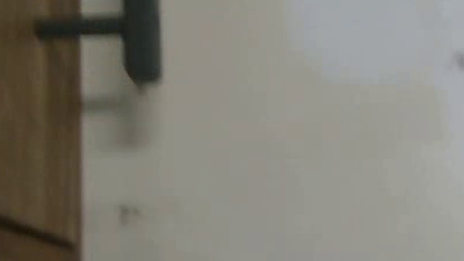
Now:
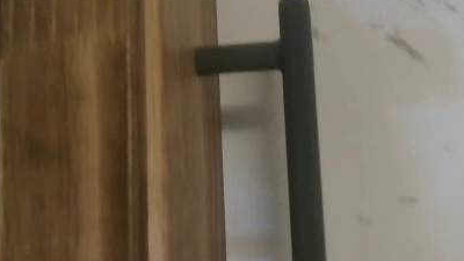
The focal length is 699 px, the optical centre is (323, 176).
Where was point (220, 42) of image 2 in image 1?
out of view
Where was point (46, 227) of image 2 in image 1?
out of view
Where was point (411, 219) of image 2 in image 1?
out of view
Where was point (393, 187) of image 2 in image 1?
out of view
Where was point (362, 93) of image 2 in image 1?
out of view
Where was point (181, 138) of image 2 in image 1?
out of view
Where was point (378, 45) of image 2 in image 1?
out of view
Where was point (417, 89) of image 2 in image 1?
out of view
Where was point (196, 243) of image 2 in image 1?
out of view
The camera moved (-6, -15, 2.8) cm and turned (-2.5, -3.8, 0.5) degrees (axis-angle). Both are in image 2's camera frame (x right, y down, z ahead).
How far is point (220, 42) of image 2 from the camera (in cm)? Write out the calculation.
In image 1: out of view, so can't triangulate
Depth by eye ≈ 40.1 cm
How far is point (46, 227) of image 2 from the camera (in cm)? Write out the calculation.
In image 1: out of view, so can't triangulate
Depth by eye ≈ 24.9 cm
